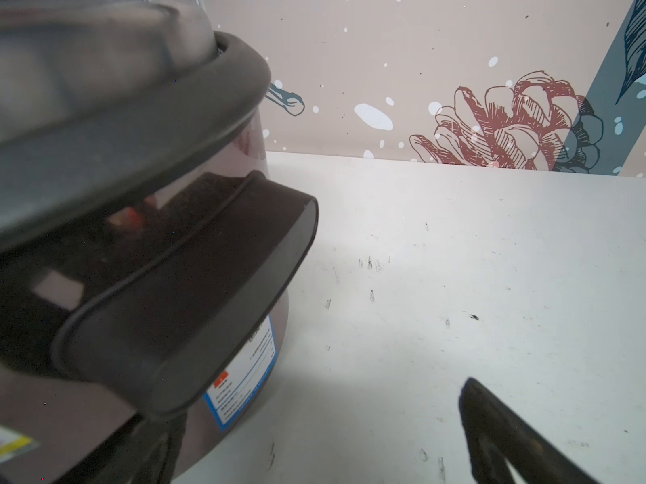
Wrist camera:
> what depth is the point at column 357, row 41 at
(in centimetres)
37.4
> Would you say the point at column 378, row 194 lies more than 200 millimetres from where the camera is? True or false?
True.
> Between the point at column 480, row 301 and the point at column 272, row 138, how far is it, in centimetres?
39.6
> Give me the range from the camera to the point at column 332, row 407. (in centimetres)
18.1
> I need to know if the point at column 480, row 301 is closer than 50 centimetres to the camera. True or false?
True.
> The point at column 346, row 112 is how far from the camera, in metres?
0.431
